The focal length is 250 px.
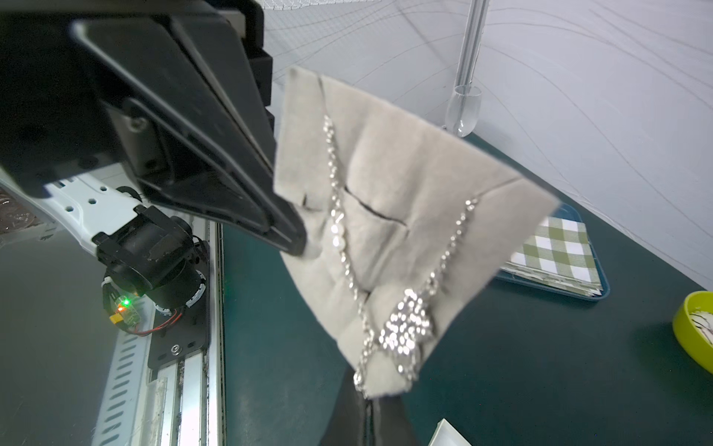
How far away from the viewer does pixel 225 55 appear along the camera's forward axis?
0.082 meters

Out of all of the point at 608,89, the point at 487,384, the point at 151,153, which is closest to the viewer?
the point at 151,153

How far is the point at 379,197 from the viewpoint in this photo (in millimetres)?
66

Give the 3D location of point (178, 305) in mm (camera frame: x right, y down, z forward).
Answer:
(-270, 119, 366)

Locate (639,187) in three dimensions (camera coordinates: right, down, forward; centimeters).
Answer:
(53.5, -5.6, 48.2)

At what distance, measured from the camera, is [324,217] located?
0.075m

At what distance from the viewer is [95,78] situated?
7.5cm

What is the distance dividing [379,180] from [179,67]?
0.226 feet

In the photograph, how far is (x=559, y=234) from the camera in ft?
1.577

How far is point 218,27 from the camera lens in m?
0.083

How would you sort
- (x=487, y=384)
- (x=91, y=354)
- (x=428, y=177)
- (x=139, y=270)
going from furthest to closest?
1. (x=91, y=354)
2. (x=487, y=384)
3. (x=139, y=270)
4. (x=428, y=177)

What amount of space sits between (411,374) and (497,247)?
3.8 cm

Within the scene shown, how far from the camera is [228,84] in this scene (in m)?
0.081

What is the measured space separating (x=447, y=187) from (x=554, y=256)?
0.512 metres

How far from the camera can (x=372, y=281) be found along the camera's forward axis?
0.073 metres

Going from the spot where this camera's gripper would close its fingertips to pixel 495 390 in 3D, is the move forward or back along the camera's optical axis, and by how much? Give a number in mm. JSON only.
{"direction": "forward", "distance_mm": 222}

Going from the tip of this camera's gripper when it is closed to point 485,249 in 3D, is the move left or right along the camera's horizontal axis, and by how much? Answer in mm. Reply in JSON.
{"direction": "right", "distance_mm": 30}

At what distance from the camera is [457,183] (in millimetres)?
60

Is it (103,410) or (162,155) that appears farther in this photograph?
(103,410)

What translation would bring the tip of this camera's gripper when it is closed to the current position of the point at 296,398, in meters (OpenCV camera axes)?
(-0.082, 0.157, 0.214)

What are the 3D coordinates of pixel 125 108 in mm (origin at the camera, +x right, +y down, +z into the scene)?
(-76, -33, 79)

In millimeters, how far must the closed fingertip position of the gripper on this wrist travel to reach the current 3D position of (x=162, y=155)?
108

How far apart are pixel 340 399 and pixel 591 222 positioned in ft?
2.170

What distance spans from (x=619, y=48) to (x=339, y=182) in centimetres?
66.1

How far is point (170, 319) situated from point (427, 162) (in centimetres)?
44.7

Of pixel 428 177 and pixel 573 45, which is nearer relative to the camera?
pixel 428 177

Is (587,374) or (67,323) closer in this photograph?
(587,374)
